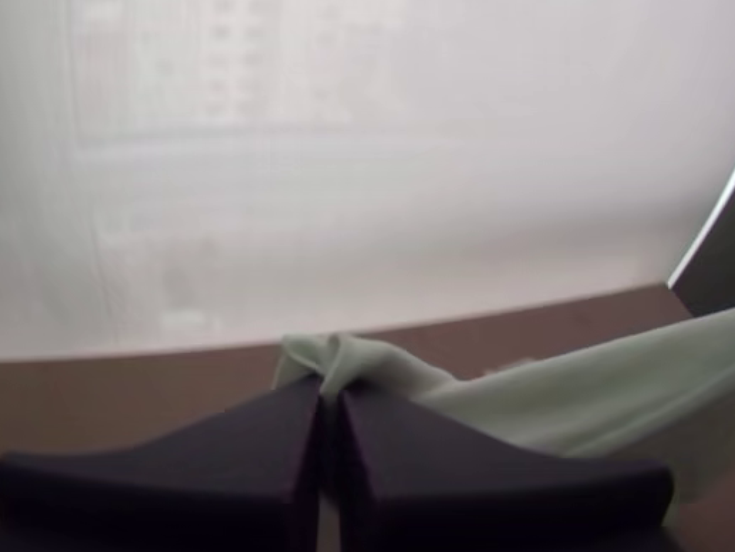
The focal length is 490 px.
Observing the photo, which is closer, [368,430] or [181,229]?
[368,430]

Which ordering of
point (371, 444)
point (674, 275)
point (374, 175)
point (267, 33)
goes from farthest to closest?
point (674, 275) > point (374, 175) > point (267, 33) > point (371, 444)

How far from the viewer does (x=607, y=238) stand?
2.674 ft

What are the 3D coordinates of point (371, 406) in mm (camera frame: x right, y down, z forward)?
(1, 22, 82)

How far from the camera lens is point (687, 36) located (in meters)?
0.565

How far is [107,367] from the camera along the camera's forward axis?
50.6cm

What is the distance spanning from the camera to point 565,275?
0.835 metres

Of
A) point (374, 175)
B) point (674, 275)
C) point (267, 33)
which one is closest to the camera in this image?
point (267, 33)

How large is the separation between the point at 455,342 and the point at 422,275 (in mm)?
103

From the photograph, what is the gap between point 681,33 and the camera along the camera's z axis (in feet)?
1.831

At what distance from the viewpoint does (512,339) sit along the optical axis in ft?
2.248

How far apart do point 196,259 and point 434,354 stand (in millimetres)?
323

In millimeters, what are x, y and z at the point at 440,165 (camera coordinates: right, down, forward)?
(86, -127, 558)

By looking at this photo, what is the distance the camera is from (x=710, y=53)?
0.607m

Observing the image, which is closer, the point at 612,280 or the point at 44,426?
the point at 44,426

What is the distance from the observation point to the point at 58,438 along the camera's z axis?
0.424m

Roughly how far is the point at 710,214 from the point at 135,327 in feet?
3.911

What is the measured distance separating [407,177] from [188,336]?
0.341m

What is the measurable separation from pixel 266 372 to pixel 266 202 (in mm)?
199

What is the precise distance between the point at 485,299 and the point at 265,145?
1.491 feet

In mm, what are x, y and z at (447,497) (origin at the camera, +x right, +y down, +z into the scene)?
(7, 20, 40)

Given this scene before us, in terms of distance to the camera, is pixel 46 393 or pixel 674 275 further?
pixel 674 275

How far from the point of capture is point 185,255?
519 millimetres
